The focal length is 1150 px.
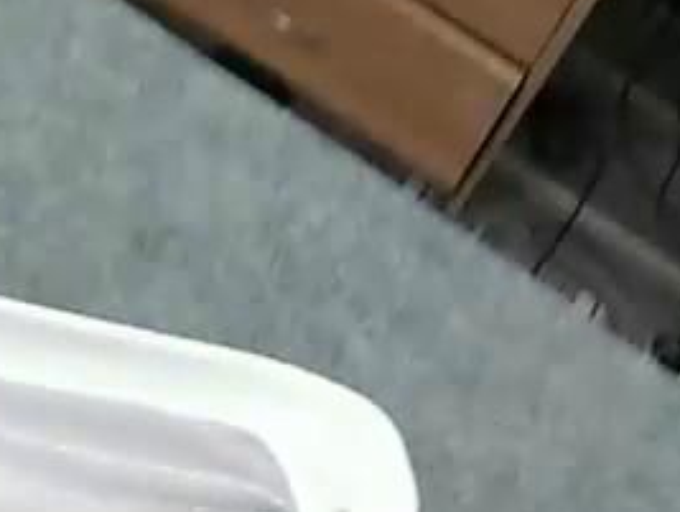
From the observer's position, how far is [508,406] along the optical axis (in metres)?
0.356

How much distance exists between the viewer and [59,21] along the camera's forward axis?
388 millimetres

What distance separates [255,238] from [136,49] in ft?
0.255

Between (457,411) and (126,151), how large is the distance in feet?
0.430

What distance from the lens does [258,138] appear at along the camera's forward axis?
15.15 inches

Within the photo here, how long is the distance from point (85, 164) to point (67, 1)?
0.064 meters

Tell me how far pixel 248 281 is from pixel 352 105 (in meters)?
0.842

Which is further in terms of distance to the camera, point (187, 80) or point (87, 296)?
point (187, 80)

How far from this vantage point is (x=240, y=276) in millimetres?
356

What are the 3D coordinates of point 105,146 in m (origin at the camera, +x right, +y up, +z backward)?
(-0.072, 0.033, -0.368)

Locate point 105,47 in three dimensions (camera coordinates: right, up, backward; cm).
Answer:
(-7.5, 6.7, -38.8)

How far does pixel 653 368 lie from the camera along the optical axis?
0.378 m

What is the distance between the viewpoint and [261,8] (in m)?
1.141

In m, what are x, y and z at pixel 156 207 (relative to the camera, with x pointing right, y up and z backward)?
(-0.056, 0.014, -0.361)

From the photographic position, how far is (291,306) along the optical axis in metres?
0.355

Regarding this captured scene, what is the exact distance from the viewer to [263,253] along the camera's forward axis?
362 millimetres

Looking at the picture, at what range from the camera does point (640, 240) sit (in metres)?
1.315

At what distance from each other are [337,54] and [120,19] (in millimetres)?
751

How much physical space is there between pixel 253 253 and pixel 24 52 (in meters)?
0.097
